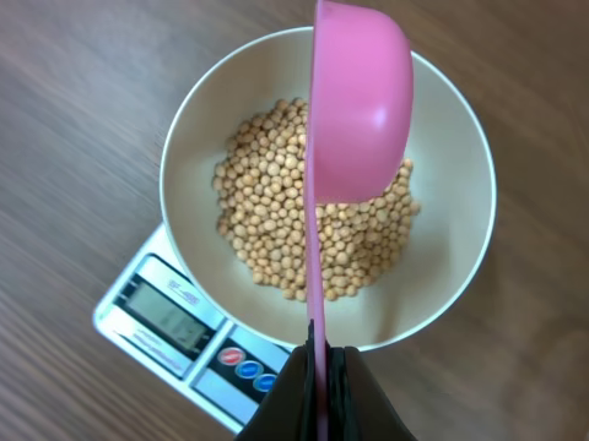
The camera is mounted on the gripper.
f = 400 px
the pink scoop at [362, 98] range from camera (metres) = 0.099
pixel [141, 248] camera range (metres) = 0.289
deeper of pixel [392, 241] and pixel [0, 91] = pixel [0, 91]
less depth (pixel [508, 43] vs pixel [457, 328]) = pixel [457, 328]
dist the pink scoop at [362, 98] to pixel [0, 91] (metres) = 0.319
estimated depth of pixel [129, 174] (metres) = 0.299
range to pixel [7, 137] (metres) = 0.302
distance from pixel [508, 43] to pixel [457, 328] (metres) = 0.246
